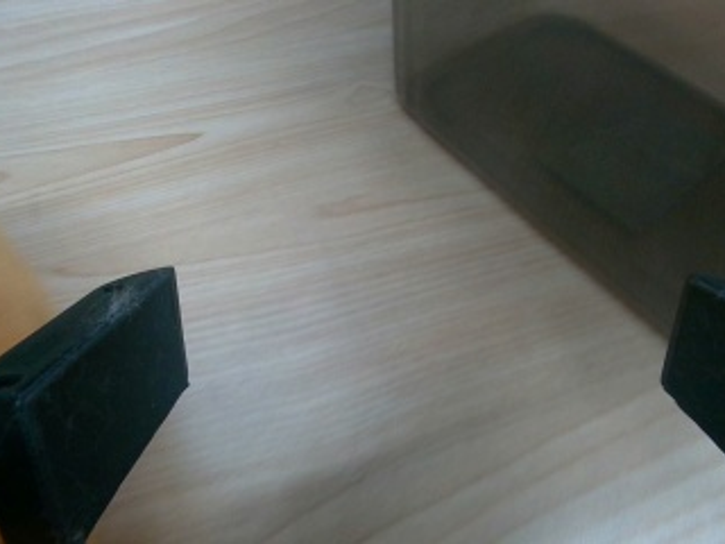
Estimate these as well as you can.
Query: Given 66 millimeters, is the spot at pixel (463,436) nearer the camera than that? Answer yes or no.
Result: no
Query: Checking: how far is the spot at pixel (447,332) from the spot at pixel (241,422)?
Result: 69 millimeters
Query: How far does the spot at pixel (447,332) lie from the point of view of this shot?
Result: 160 millimeters
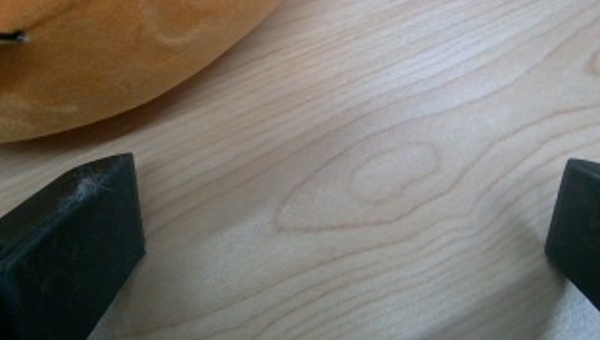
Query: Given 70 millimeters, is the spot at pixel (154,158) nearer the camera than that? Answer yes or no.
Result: no
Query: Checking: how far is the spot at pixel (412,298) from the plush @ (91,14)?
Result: 82 millimeters
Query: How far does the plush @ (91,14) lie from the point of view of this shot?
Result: 64 millimeters
